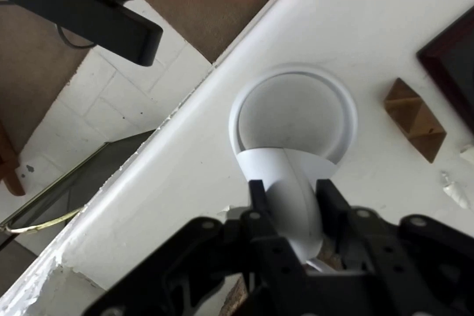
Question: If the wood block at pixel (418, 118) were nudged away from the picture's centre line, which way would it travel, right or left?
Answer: right

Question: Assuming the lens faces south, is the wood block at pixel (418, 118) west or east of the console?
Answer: west

